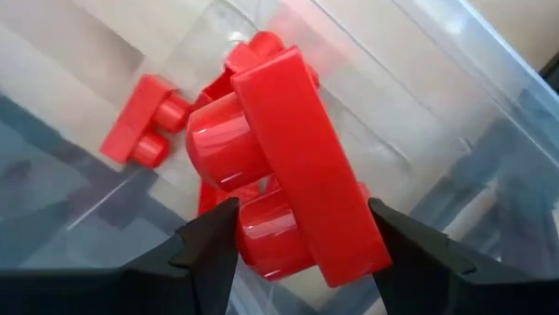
Distance of the round stud at [261, 239] from the lens? In mm, please.
Answer:
The depth is 86 mm.
Range to the red block at [284, 174]? In mm, please.
Answer:
The depth is 79 mm.
Between the point at [249, 308] and the point at [244, 87], which is further from where the shot was taken?
Answer:
It's the point at [249, 308].
Along the viewing direction, how far away is the point at [116, 56]? In mm, please.
Answer:
The depth is 230 mm.
please estimate depth for the point at [340, 68]
In mm, please.
Answer:
The depth is 238 mm.
Is the point at [499, 190] less than 100 mm away from where the picture was taken? (Y/N)
Answer:
N
Can you measure the round stud at [261, 239] to the point at [116, 56]? In mm, please.
Answer:
The distance is about 213 mm.
What depth would a depth sensor at the camera report for the point at [352, 95]? In mm, please.
Answer:
243 mm or so.
